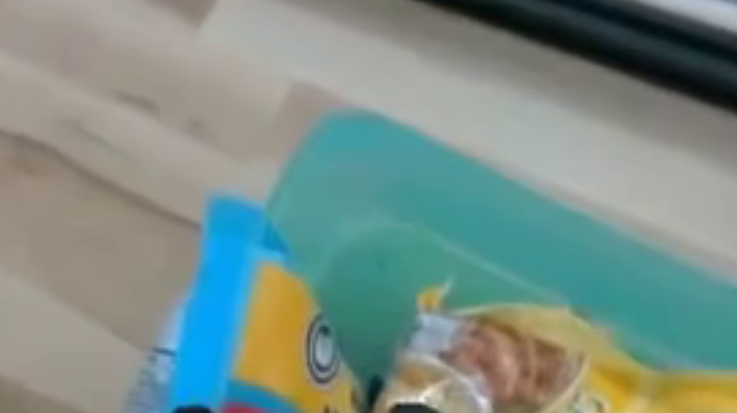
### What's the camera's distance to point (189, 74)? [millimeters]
roughly 393 mm

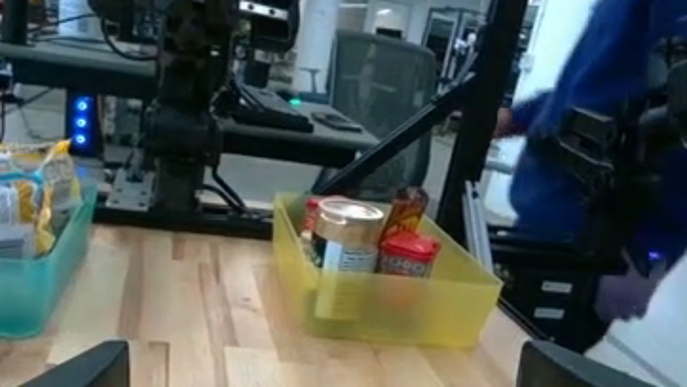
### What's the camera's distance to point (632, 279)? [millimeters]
roughly 924 mm

